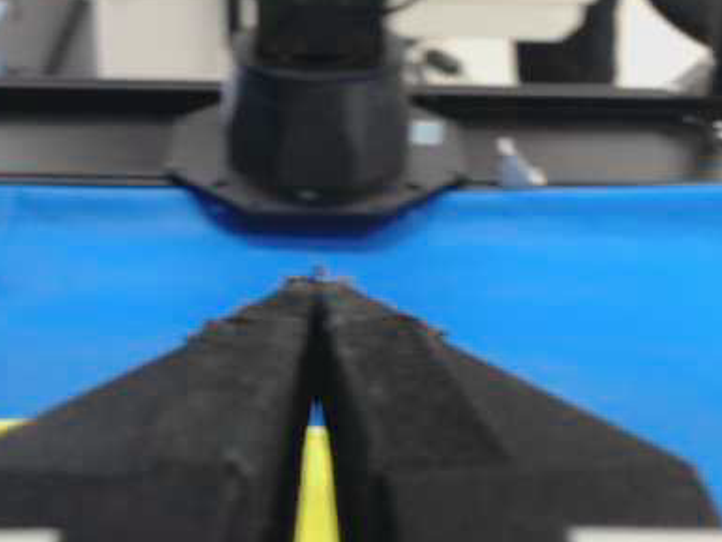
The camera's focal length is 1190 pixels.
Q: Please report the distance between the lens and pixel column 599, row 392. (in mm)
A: 668mm
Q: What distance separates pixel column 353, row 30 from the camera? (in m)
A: 0.788m
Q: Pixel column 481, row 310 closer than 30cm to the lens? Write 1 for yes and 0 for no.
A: 0
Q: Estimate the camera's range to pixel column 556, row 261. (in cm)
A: 79.4cm
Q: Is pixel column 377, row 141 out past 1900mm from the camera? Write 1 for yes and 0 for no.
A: 0
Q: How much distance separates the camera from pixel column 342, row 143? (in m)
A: 0.811m
